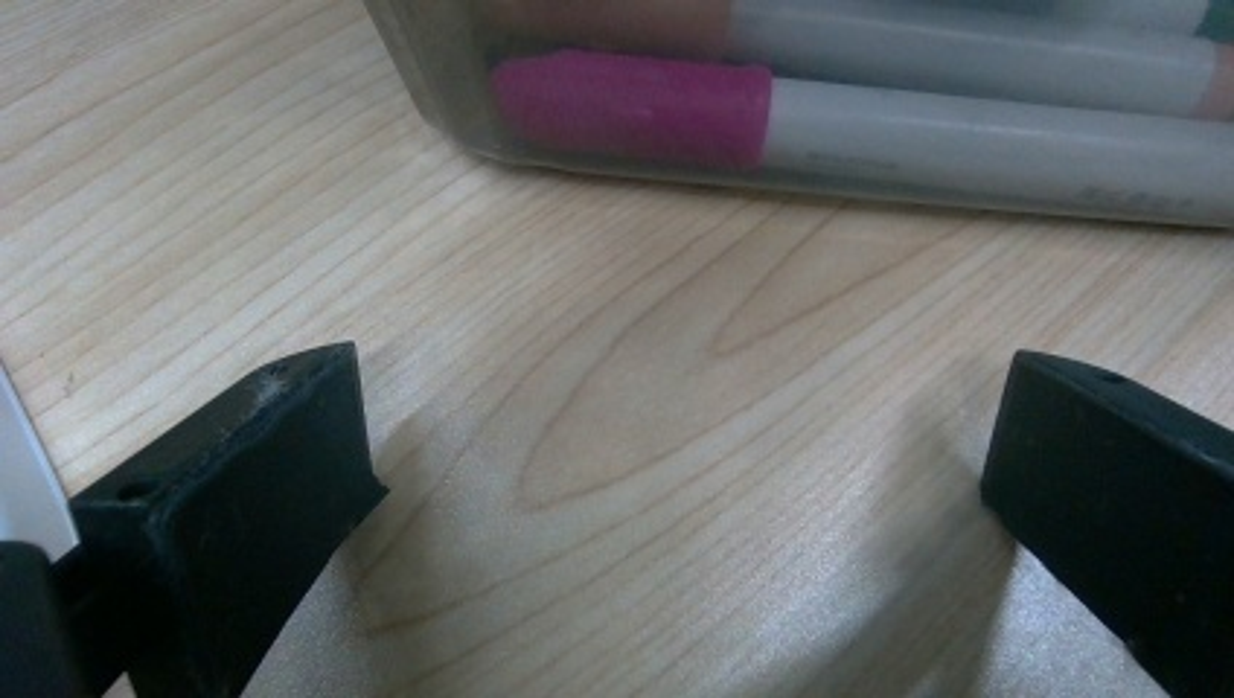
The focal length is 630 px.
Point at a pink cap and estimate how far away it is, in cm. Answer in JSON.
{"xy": [656, 109], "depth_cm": 10.4}
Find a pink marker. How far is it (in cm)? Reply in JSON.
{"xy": [705, 114], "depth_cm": 10.4}
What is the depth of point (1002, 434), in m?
0.085
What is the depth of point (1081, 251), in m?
0.117
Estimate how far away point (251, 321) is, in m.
0.109
